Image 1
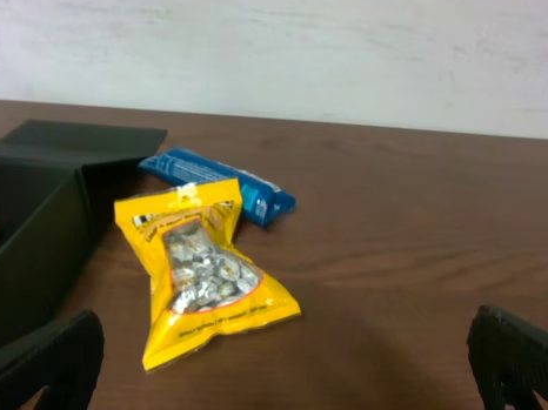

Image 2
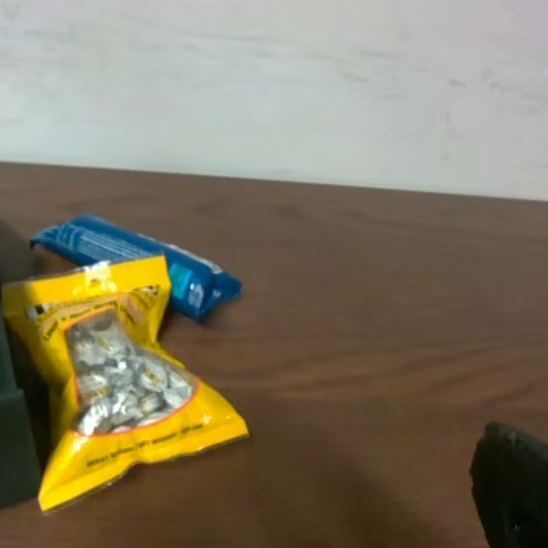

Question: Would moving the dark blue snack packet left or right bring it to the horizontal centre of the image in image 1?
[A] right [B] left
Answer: A

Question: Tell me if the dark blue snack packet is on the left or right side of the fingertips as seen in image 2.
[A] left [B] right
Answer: A

